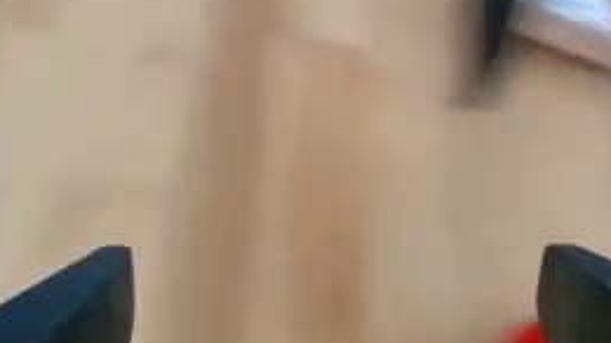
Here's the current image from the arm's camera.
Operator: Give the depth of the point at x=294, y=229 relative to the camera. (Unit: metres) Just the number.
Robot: 0.319
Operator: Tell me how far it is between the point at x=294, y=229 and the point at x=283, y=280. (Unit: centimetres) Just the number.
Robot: 2.5
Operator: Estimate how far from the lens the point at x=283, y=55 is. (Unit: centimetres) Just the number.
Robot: 37.1
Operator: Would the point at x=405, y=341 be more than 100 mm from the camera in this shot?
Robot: yes
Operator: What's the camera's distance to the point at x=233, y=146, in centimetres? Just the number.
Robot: 33.4
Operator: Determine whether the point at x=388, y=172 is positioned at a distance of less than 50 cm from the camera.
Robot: yes
